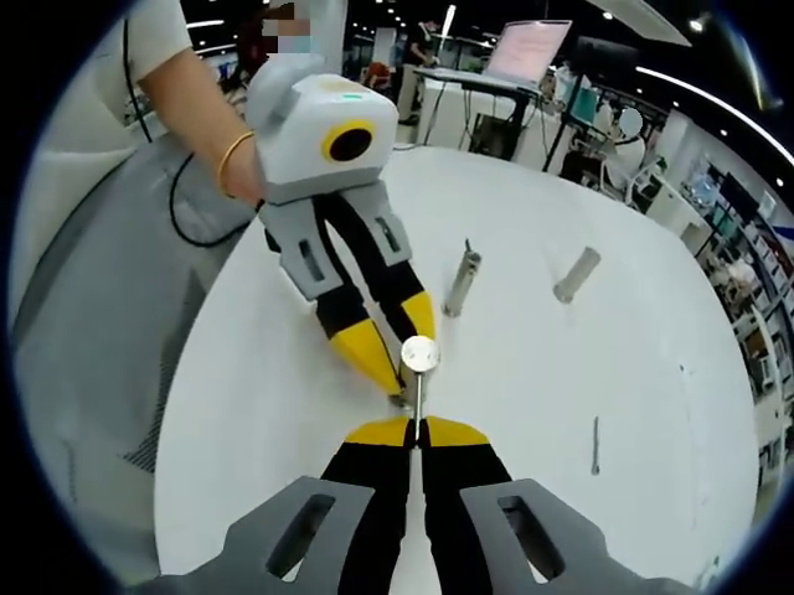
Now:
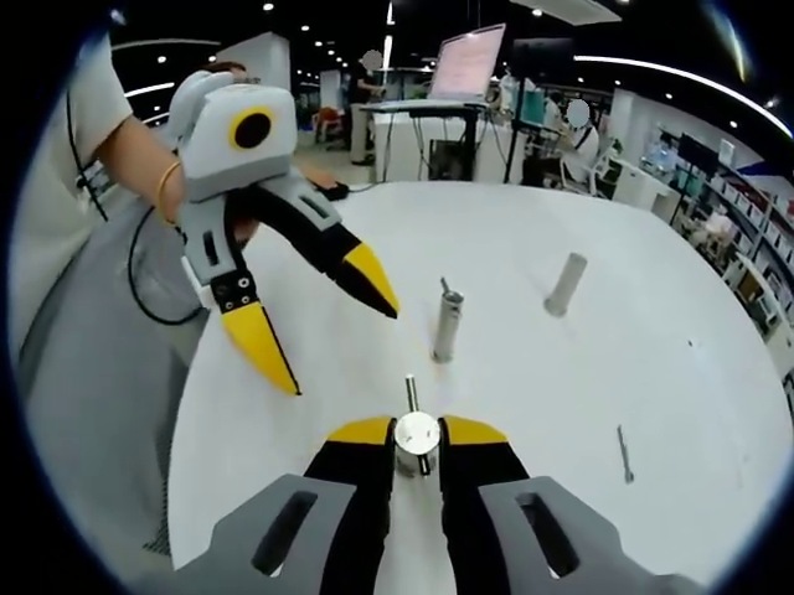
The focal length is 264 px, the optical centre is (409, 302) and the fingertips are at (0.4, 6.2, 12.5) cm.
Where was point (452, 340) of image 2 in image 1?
[463, 296]
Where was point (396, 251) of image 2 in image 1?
[425, 207]
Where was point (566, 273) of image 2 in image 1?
[579, 265]
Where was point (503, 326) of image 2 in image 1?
[511, 297]
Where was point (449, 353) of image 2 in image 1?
[459, 309]
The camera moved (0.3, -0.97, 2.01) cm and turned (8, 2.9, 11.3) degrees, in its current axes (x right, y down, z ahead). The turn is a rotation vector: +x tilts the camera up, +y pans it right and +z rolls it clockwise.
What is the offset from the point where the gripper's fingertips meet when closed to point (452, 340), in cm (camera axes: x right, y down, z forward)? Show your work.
Same point in image 1: (463, 296)
Lens distortion: small
Corrected for the turn = (463, 296) rotated by (-8, -2.9, -11.3) degrees = (451, 324)
Disparity in y = 324 − 340 = -16 px
Pixels from centre = 324 − 302 = 22 px
Depth = (focal length × move down − pixels from centre × move ahead) ÷ disparity = (264 × (-0.97) − 22 × 2.01) ÷ (-16) = (-256.08 − 44.22) ÷ (-16) = -300.3 ÷ (-16) = 18.8 cm
Right of the camera = (x − centre x) × depth ÷ focal length = (452 − 409) × 18.8 ÷ 264 = 3.1 cm
Down from the camera = (y − centre y) × depth ÷ focal length = (340 − 302) × 18.8 ÷ 264 = 2.7 cm
From the fingertips = (right, down, depth) − fingertips = (3.1, 2.7, 18.8) − (0.4, 6.2, 12.5) = (2.7, -3.5, 6.3) cm
Would closing now pinch that exact spot? no
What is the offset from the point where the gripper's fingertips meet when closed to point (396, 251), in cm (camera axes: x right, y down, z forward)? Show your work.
Same point in image 1: (425, 207)
Lens distortion: small
Corrected for the turn = (425, 207) rotated by (-8, -2.9, -11.3) degrees = (397, 247)
Disparity in y = 247 − 251 = -4 px, too small to triangulate
Depth ≈ 30.5 cm
Right of the camera ≈ -1.6 cm
Down from the camera ≈ -6.1 cm
From the fingertips = (right, down, depth) − fingertips = (-1.6, -6.1, 30.5) − (0.4, 6.2, 12.5) = (-2.0, -12.3, 18.0) cm
Would closing now pinch that exact spot? no
